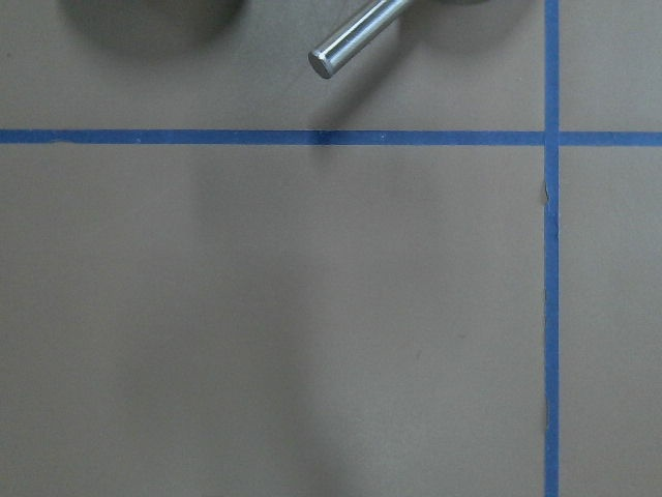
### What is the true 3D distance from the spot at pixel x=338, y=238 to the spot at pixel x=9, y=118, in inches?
About 9.6 inches.

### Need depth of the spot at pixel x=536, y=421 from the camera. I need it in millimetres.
Around 333 millimetres.

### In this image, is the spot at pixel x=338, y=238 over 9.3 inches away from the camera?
yes

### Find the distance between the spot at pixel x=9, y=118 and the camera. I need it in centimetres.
I'd say 33.0 centimetres.

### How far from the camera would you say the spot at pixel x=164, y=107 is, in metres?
I'd say 0.332 metres.

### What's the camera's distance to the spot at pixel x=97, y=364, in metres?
It's roughly 0.330 metres from the lens.

